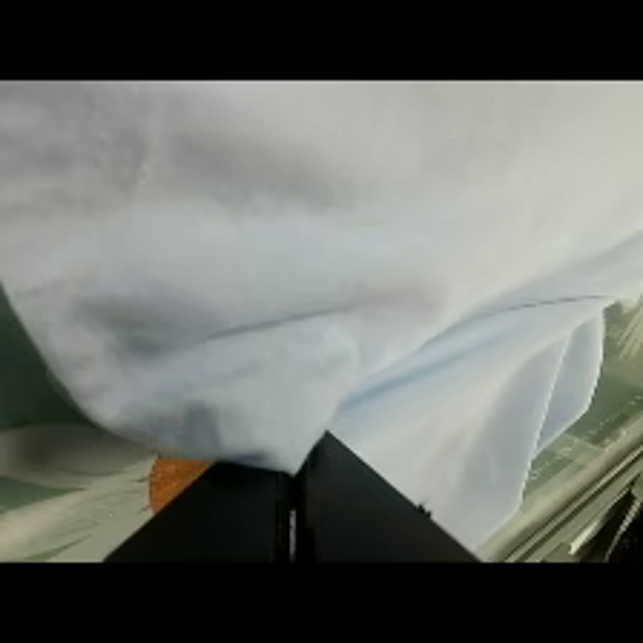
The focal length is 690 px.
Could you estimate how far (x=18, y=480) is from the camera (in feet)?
0.411

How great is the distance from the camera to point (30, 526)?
0.436 ft

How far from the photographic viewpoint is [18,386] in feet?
0.375

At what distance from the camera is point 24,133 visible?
97mm
